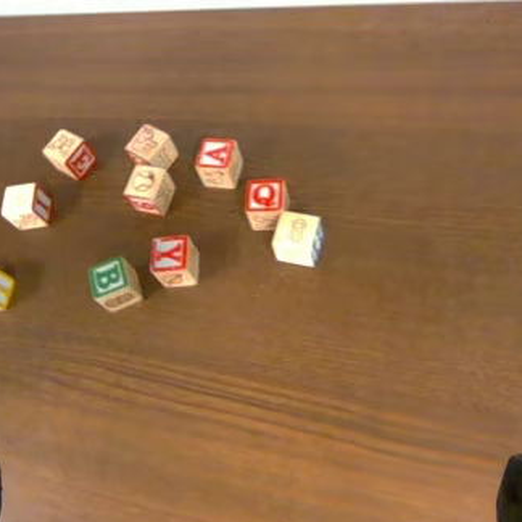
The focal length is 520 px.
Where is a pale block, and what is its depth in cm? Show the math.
Pixel: (300, 226)
Opposite edges: (293, 263), (302, 214)
Apparent size = sqrt((302 - 293)^2 + (263 - 214)^2) = 50 px
Real size: about 4.0 cm
Depth = focal length * real size / apparent size = 520 * 4.0 / 50 = 41.6 cm
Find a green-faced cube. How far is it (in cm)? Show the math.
Pixel: (113, 274)
Opposite edges: (106, 261), (122, 307)
Apparent size = sqrt((122 - 106)^2 + (307 - 261)^2) = 49 px
Real size: about 4.0 cm
Depth = focal length * real size / apparent size = 520 * 4.0 / 49 = 42.4 cm
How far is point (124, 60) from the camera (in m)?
0.571
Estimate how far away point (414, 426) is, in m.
0.362
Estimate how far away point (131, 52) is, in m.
0.573
